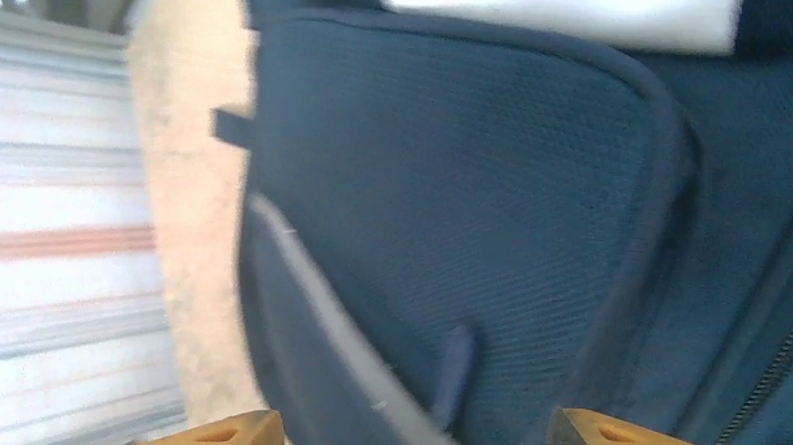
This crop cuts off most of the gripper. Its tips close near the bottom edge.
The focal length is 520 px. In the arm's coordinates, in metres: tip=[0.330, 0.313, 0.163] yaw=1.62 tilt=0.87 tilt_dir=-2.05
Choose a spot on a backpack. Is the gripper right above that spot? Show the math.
Backpack: pixel (506, 225)
Where the gripper would land: (583, 364)
Error right in the picture ≈ -0.024 m
Error up in the picture ≈ 0.036 m
Picture right, in the arm's axes = (cos(yaw), sin(yaw)) = (cos(1.62), sin(1.62)) = (-0.049, 0.999)
Picture up, in the arm's axes = (-sin(yaw), cos(yaw)) = (-0.999, -0.049)
Move = error right × picture right + error up × picture up = -0.024 × (-0.049, 0.999) + 0.036 × (-0.999, -0.049) = (-0.035, -0.026) m
Goal = tip + move = (0.330, 0.313) + (-0.035, -0.026) = (0.295, 0.287) m
Distance to move = √((-0.035)² + (-0.026)²) = 0.044 m
Lined up (within 0.02 m)? 0.044 ≥ 0.02, so no
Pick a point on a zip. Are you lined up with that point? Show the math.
Zip: pixel (767, 383)
Where the gripper would land: (583, 364)
Error right in the picture ≈ 0.036 m
Error up in the picture ≈ -0.002 m
Picture right, in the arm's axes = (cos(yaw), sin(yaw)) = (cos(1.62), sin(1.62)) = (-0.049, 0.999)
Picture up, in the arm's axes = (-sin(yaw), cos(yaw)) = (-0.999, -0.049)
Move = error right × picture right + error up × picture up = 0.036 × (-0.049, 0.999) + (-0.002) × (-0.999, -0.049) = (0.000, 0.036) m
Goal = tip + move = (0.330, 0.313) + (0.000, 0.036) = (0.330, 0.349) m
Distance to move = √(0.000² + 0.036²) = 0.036 m
Lined up (within 0.02 m)? 0.036 ≥ 0.02, so no
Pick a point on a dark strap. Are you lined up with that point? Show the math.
Dark strap: pixel (233, 127)
Where the gripper would land: (583, 364)
Error right in the picture ≈ -0.361 m
Error up in the picture ≈ 0.112 m
Picture right, in the arm's axes = (cos(yaw), sin(yaw)) = (cos(1.62), sin(1.62)) = (-0.049, 0.999)
Picture up, in the arm's axes = (-sin(yaw), cos(yaw)) = (-0.999, -0.049)
Move = error right × picture right + error up × picture up = -0.361 × (-0.049, 0.999) + 0.112 × (-0.999, -0.049) = (-0.094, -0.366) m
Goal = tip + move = (0.330, 0.313) + (-0.094, -0.366) = (0.236, -0.053) m
Distance to move = √((-0.094)² + (-0.366)²) = 0.378 m
Lined up (within 0.02 m)? 0.378 ≥ 0.02, so no
